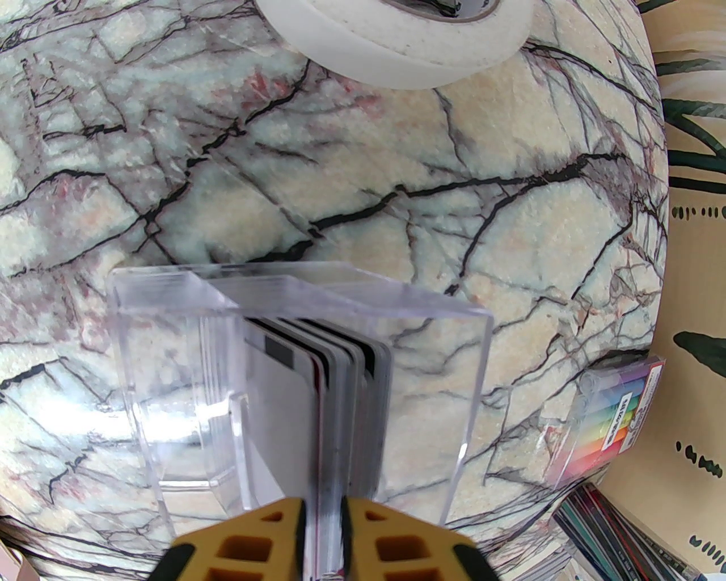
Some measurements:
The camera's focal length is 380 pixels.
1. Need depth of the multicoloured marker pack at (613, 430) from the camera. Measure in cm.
22.1 cm
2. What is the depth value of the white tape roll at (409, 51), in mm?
101 mm
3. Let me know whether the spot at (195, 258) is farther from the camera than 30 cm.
no
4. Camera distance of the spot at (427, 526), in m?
0.065 m
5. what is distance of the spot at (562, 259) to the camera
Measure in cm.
18.1 cm
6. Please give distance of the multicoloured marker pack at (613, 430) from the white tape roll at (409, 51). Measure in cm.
30.3 cm
